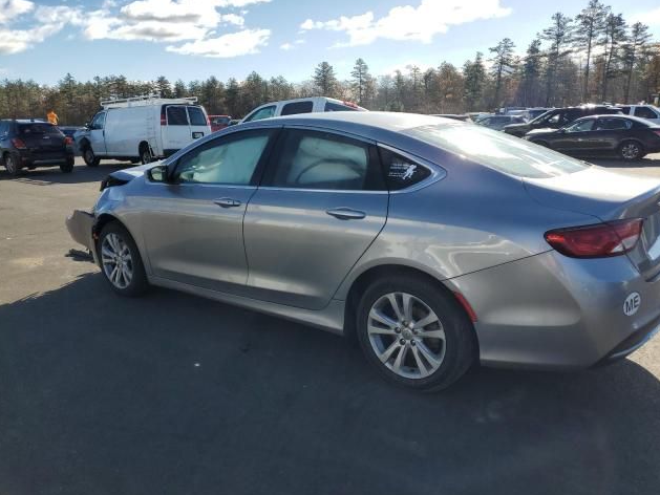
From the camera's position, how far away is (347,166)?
3.47 m

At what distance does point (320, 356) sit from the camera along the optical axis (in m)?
3.83

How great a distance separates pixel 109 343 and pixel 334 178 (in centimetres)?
213

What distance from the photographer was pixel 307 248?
3488 mm

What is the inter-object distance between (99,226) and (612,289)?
171 inches

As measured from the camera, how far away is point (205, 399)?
10.8 ft

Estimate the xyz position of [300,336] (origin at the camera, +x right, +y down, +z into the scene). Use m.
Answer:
(-0.22, 0.68, 4.16)

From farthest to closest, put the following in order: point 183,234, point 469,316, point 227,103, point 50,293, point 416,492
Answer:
point 227,103 > point 50,293 > point 183,234 > point 469,316 > point 416,492

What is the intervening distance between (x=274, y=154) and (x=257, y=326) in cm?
139

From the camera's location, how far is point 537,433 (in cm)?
283

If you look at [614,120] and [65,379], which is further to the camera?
[614,120]

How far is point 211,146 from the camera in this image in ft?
14.2

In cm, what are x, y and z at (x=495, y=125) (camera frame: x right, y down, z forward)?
(757, -558, 2500)

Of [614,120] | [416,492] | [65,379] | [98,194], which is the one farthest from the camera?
[614,120]

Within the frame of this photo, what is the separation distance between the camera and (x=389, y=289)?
320 cm

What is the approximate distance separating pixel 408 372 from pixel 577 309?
1.05m

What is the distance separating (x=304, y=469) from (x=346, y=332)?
107cm

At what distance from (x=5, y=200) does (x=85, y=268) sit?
7.15m

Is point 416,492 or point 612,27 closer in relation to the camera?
point 416,492

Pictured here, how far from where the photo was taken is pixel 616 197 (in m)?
2.86

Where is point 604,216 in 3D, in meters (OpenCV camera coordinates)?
(1.36, -0.15, 2.72)

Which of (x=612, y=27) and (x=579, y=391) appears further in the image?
(x=612, y=27)

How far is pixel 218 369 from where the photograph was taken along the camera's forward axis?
12.0ft
